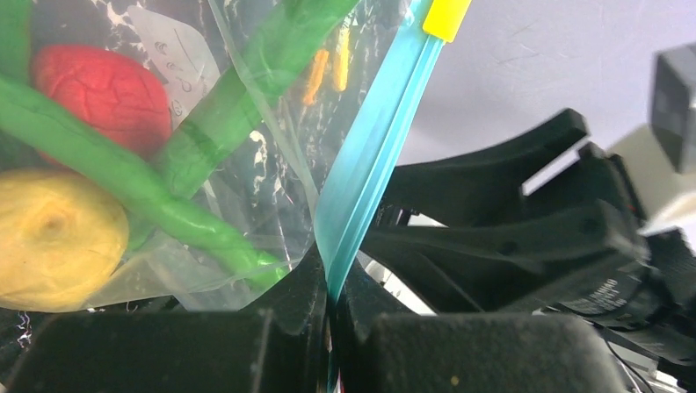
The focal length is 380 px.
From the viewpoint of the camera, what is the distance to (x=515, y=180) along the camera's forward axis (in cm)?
22.7

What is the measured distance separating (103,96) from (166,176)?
56 mm

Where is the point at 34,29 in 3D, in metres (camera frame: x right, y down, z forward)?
(-0.179, -0.095, 0.209)

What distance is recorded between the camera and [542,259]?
0.164m

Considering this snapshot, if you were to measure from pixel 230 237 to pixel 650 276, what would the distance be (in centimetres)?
21.3

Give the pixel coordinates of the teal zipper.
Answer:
(373, 149)

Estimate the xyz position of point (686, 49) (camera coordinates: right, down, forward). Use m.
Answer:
(0.138, -0.060, 0.157)

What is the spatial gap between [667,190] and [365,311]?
0.163 m

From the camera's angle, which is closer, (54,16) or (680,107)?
(680,107)

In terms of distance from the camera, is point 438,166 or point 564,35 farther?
point 564,35

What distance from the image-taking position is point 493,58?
67.0cm

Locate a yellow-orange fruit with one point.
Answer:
(47, 241)

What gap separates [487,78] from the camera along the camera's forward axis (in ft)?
2.274

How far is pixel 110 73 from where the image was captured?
0.658ft

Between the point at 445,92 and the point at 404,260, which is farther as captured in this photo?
the point at 445,92

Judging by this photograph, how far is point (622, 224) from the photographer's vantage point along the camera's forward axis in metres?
0.155

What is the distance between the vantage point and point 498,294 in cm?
18.9

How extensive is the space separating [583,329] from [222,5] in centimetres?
34.7

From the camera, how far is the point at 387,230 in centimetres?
20.0
